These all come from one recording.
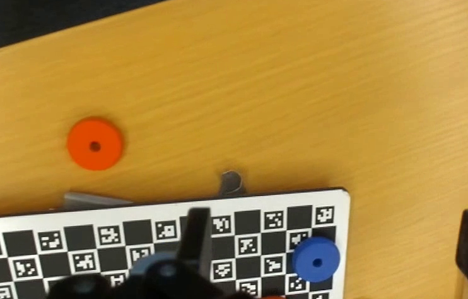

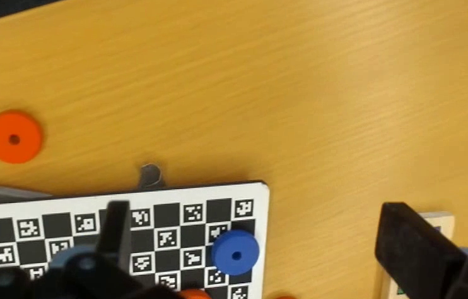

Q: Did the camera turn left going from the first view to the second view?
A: no
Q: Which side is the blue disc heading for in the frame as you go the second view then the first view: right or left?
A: right
